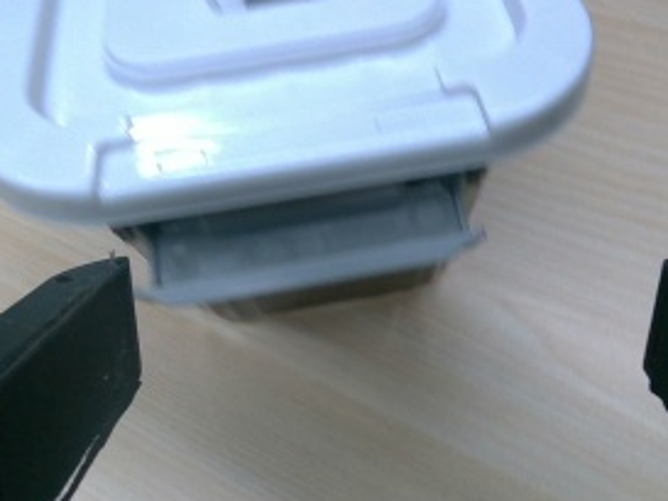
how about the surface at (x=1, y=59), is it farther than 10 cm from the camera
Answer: yes
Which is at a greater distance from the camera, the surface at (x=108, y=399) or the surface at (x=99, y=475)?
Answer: Out of the surface at (x=108, y=399) and the surface at (x=99, y=475), the one further from the camera is the surface at (x=99, y=475).
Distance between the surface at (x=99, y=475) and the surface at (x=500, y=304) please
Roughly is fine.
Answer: From the surface at (x=99, y=475) to the surface at (x=500, y=304) it is 19 cm.
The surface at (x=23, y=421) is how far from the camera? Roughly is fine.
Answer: As far as I can tell, the surface at (x=23, y=421) is 6 cm from the camera.
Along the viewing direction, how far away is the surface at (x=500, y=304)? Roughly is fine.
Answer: The depth of the surface at (x=500, y=304) is 24 cm.
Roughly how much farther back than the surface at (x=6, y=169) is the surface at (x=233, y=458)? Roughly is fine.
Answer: Seen from the camera, the surface at (x=233, y=458) lies further off than the surface at (x=6, y=169) by about 8 cm.
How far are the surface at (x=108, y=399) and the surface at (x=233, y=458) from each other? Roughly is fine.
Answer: The straight-line distance between the surface at (x=108, y=399) and the surface at (x=233, y=458) is 15 cm.
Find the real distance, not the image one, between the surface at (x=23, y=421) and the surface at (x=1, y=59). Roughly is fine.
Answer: The real-world distance between the surface at (x=23, y=421) and the surface at (x=1, y=59) is approximately 15 cm.
